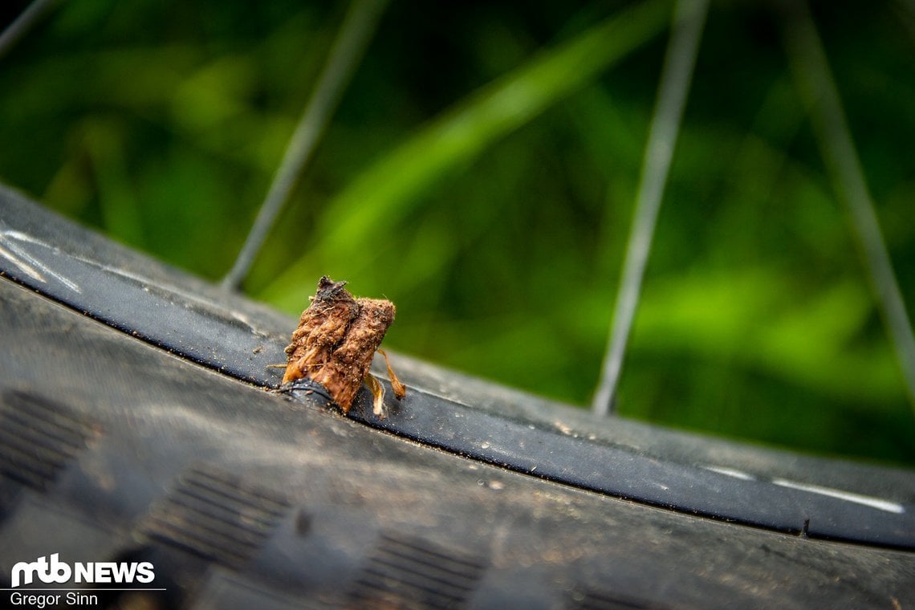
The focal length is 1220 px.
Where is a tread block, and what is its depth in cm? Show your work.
Position in the image: (215, 517)
Opposite edges: (148, 517), (282, 515)
Size in the image = sqrt((282 - 148)**2 + (517 - 515)**2) = 134 px
Real size ~ 1.7 cm
Depth = focal length * real size / size in the image = 1220 * 1.7 / 134 = 15.5 cm
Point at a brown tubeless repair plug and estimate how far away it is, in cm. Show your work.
Position in the image: (341, 345)
Opposite edges: (325, 275), (348, 411)
Size in the image = sqrt((348 - 325)**2 + (411 - 275)**2) = 138 px
Real size ~ 2.0 cm
Depth = focal length * real size / size in the image = 1220 * 2.0 / 138 = 17.7 cm
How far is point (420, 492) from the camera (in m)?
0.162
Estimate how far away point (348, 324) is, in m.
0.182
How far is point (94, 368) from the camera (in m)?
0.164
